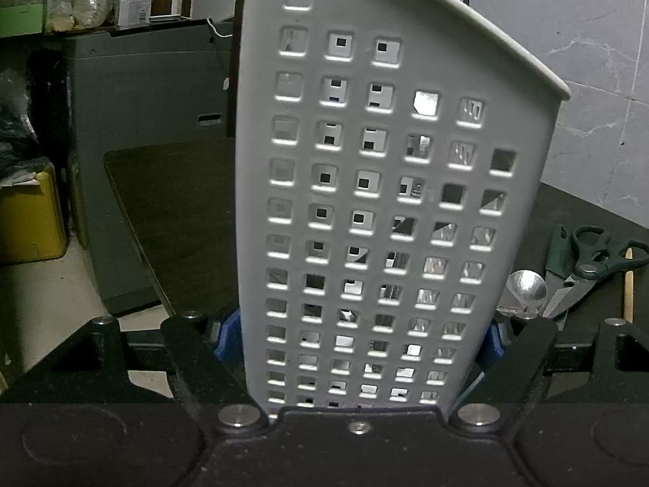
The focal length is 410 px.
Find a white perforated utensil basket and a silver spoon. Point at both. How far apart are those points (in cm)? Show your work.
White perforated utensil basket: at (387, 172), depth ≈ 8.8 cm
Silver spoon: at (526, 292), depth ≈ 24.3 cm
Offset across the image ≈ 11.9 cm
Depth offset = 24.3 − 8.8 = 15.5 cm
Total distance = √(offset across the image² + depth offset²) = √(11.9² + 15.5²) = 19.5 cm
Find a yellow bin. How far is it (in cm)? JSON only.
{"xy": [10, 227], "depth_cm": 111.6}
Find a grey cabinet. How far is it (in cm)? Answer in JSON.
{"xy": [146, 86], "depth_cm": 94.5}
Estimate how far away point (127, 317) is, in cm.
113.5
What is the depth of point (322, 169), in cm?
8.9
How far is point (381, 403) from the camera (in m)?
0.115
